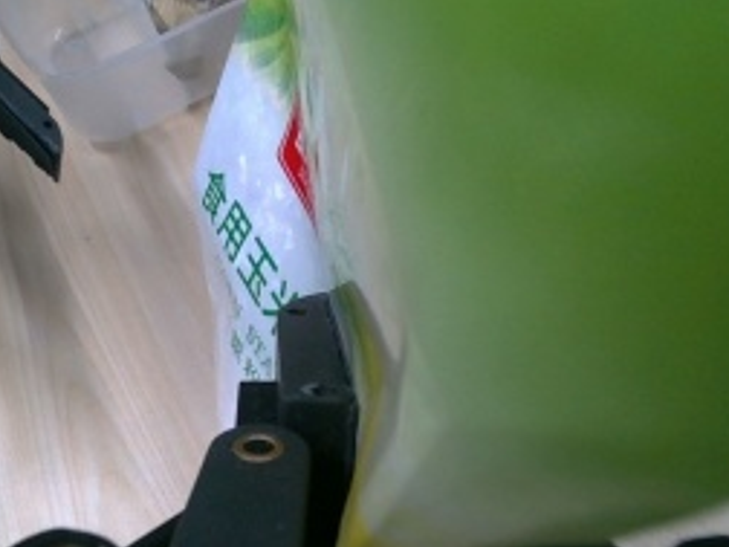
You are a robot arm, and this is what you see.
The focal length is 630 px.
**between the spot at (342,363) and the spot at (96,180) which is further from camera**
The spot at (96,180).

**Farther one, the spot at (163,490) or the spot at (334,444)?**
The spot at (163,490).

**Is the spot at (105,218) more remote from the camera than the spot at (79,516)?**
Yes.

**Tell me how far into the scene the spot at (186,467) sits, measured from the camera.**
Roughly 21.5 centimetres.

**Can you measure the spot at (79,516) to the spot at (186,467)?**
Roughly 4.1 centimetres.

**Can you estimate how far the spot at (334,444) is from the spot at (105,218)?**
Roughly 24.7 centimetres.

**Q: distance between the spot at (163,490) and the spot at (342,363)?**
Roughly 15.2 centimetres.

